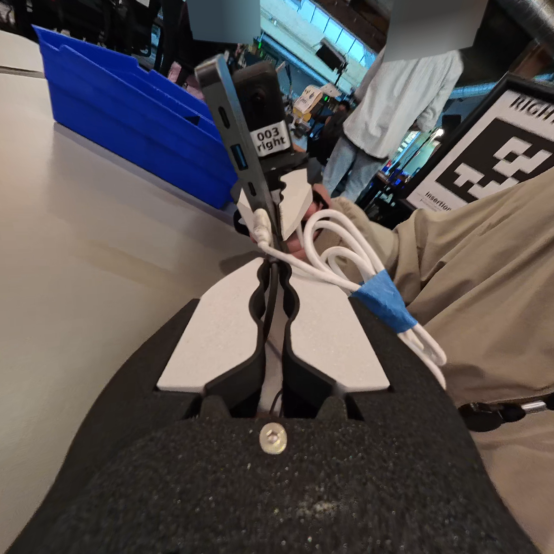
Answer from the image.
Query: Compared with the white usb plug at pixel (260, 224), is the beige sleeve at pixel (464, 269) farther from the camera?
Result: yes
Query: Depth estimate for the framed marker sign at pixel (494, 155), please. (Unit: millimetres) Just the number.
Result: 488
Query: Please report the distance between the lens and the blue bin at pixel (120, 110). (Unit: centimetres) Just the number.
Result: 32.1
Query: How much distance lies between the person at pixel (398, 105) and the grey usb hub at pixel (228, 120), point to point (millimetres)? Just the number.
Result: 1806
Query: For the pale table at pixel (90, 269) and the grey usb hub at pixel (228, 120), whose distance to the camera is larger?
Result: pale table
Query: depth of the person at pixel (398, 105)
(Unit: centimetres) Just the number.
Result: 141.6
